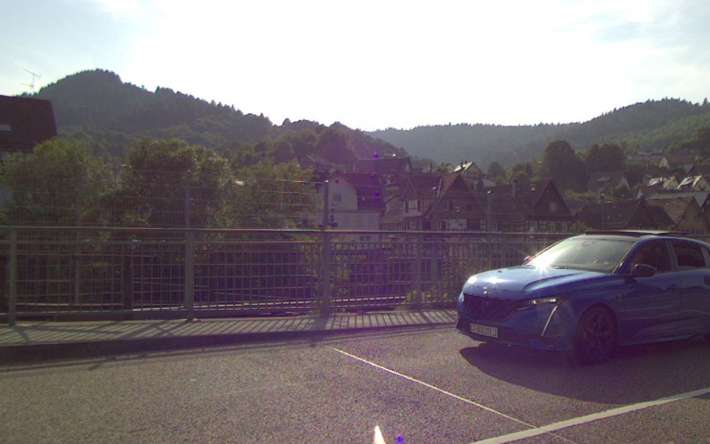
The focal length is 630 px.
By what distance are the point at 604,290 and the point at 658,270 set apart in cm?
96

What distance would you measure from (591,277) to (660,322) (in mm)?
958

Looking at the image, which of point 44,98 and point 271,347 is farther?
point 44,98

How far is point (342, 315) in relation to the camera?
10175 mm

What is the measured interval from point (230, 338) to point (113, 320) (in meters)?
1.90

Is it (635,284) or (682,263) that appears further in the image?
(682,263)

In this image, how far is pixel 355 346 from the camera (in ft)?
25.8

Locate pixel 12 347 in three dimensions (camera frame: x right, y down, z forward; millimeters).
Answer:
(-3601, 1279, 6786)

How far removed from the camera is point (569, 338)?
8.31 m

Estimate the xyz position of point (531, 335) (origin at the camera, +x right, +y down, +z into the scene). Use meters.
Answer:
(2.41, 1.49, 8.47)

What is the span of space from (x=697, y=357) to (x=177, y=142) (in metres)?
45.0

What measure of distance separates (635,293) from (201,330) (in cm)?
536

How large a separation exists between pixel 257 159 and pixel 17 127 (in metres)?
26.6

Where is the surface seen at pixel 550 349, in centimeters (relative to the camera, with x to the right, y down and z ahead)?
(237, 149, 754)

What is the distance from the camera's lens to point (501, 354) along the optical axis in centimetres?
722

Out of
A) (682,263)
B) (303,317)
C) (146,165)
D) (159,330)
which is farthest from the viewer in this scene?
(146,165)

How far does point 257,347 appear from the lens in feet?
25.0

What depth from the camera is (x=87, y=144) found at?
160 feet

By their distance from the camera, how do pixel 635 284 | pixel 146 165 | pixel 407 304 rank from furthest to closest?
pixel 146 165 → pixel 407 304 → pixel 635 284

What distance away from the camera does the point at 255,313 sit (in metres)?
10.7

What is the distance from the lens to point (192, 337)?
7.79 m

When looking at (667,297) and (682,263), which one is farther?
(682,263)

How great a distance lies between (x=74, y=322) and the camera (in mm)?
9176
